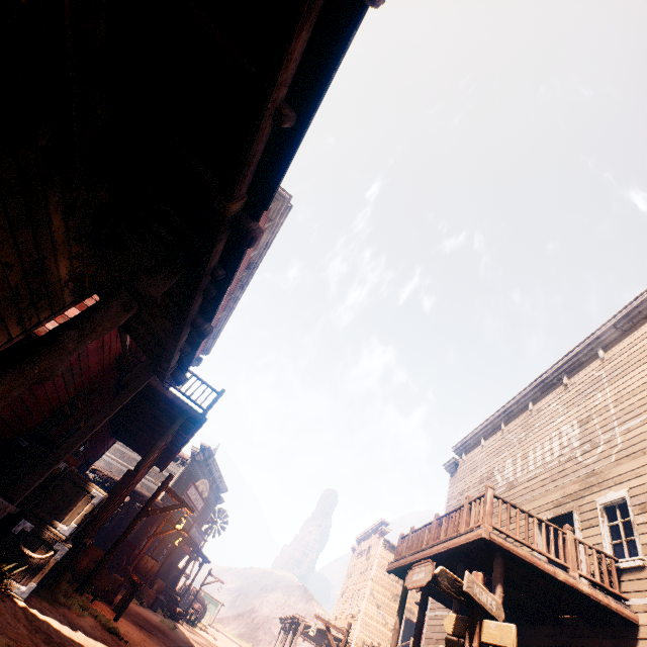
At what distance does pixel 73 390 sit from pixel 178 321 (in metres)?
6.73

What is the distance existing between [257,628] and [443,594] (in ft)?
220

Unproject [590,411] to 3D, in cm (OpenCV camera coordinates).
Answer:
(858, 284, 1038)

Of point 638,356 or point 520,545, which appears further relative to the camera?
point 520,545

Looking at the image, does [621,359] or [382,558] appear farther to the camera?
[382,558]

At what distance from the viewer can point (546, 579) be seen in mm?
7324

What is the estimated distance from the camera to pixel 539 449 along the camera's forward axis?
39.2ft

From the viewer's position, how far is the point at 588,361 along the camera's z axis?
38.1 ft

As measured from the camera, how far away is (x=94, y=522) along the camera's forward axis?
797cm

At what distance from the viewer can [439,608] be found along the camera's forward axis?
43.7ft

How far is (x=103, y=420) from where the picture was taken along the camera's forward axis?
5199 mm

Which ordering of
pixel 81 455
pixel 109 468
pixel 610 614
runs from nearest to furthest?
1. pixel 610 614
2. pixel 81 455
3. pixel 109 468

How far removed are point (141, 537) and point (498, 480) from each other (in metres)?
22.1

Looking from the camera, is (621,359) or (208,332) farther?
(621,359)

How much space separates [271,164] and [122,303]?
1912 mm

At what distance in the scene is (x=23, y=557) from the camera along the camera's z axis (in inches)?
222

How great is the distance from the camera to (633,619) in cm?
650

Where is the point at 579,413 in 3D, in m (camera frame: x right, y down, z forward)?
(8.56, 3.02, 10.80)

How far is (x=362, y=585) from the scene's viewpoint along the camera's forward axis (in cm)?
2714

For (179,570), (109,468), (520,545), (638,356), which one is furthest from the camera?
(179,570)

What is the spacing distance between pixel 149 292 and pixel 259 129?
1.99 meters

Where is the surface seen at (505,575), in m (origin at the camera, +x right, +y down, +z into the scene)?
(4.55, 6.29, 8.06)

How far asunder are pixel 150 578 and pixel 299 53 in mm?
21067
